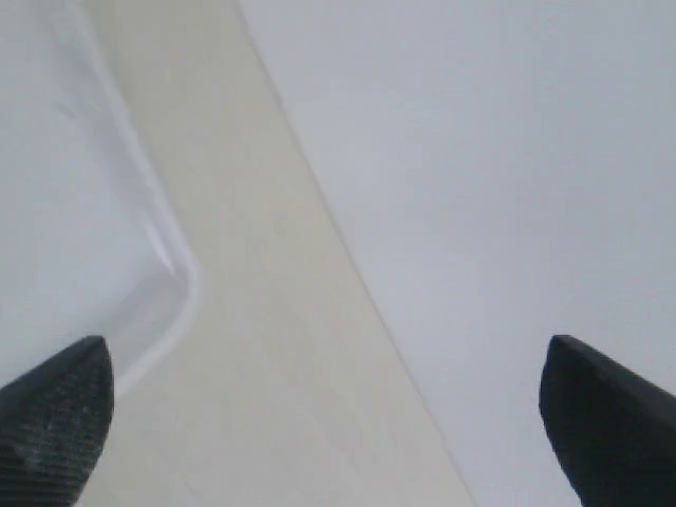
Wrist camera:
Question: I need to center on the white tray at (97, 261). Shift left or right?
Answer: Left, no doubt.

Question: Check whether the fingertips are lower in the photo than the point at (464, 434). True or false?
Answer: False.

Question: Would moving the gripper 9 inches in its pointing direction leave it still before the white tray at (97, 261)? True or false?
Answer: false

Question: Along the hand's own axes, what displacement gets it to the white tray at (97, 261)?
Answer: The gripper should go 4.1 inches left, 0.8 inches down and 4.4 inches forward.

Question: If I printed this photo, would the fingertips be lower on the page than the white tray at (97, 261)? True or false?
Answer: True.

